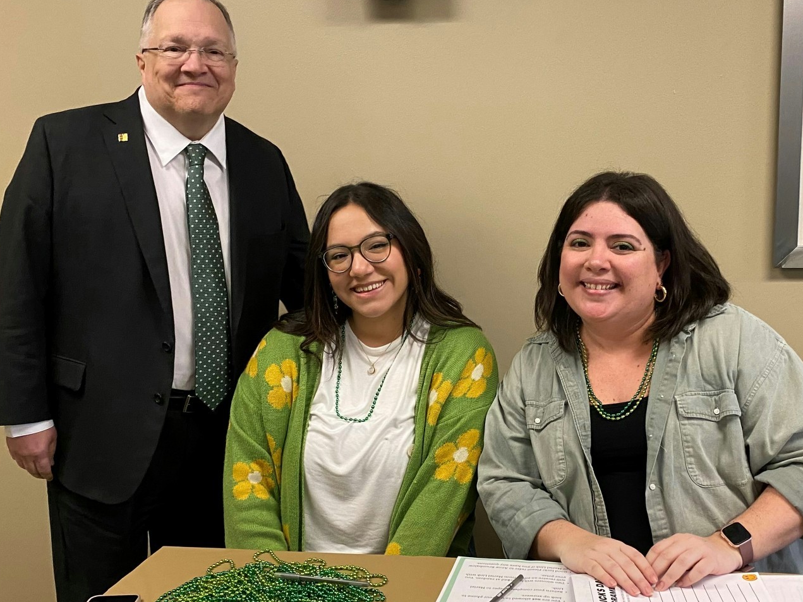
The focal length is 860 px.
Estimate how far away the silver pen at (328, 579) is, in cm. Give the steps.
Opposite edges: (274, 574), (371, 585)
Physical size across the view ~ 16.3 cm
Size in pixels = sqrt((371 - 274)**2 + (585 - 574)**2) = 98 px
Depth = focal length * physical size / size in pixels = 860 * 16.3 / 98 = 143.0 cm
